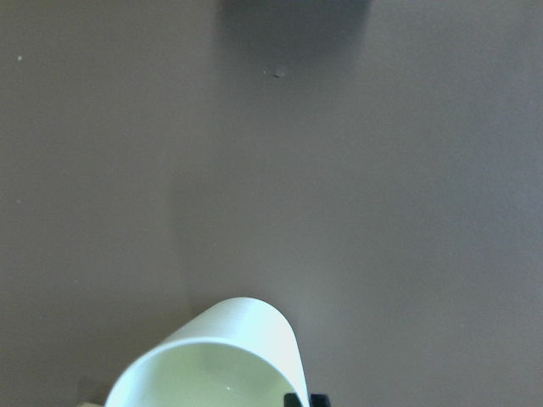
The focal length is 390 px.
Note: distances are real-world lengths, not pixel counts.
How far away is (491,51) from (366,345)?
167 millimetres

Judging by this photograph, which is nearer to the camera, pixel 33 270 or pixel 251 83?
pixel 251 83

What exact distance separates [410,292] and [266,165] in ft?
0.34

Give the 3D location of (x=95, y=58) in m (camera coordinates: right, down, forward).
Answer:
(-0.099, -0.080, 0.218)

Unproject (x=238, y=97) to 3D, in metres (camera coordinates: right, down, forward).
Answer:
(-0.018, -0.057, 0.212)

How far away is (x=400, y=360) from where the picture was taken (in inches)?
8.43

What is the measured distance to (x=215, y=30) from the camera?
21.0cm

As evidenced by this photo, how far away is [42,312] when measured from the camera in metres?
0.23

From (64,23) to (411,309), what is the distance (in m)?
0.25

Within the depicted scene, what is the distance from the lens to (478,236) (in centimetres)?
20.5

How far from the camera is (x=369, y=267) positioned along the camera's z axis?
21.2 centimetres

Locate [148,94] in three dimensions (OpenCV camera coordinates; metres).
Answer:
(-0.069, -0.060, 0.217)

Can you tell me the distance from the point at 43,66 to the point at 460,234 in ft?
0.81

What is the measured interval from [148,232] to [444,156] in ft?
0.55

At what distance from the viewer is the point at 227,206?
0.22 m

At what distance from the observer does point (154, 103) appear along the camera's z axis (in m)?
0.22

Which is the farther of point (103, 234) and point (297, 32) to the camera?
point (103, 234)

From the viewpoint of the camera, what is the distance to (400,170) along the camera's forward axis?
0.21 metres

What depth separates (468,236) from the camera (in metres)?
0.20

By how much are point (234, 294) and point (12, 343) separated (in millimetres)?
143
